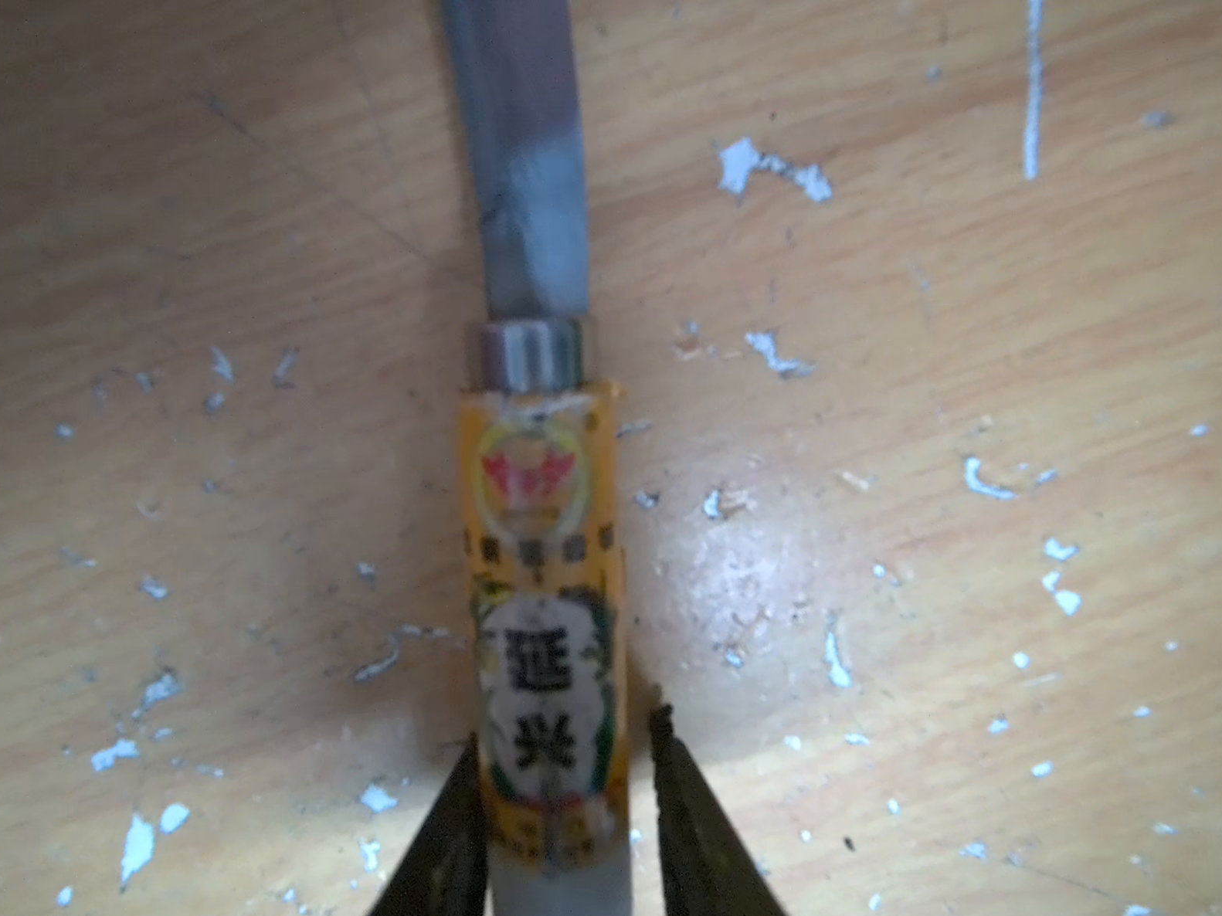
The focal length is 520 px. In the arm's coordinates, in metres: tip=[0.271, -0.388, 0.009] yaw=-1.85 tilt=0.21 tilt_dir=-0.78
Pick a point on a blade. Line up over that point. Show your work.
Blade: pixel (529, 98)
Spot straight below the gripper: (566, 763)
Gap right in the image ≈ -0.005 m
Gap up in the image ≈ 0.098 m
Image right, in the arm's axes = (cos(yaw), sin(yaw)) = (cos(-1.85), sin(-1.85)) = (-0.276, -0.961)
Image up, in the arm's axes = (-sin(yaw), cos(yaw)) = (0.961, -0.276)
Move = gap right × image right + gap up × image up = -0.005 × (-0.276, -0.961) + 0.098 × (0.961, -0.276) = (0.096, -0.022) m
Target = tip + move = (0.271, -0.388) + (0.096, -0.022) = (0.367, -0.410) m
Length of the move = √(0.096² + (-0.022)²) = 0.098 m
Already lined up (within 0.02 m)? 0.098 ≥ 0.02, so no
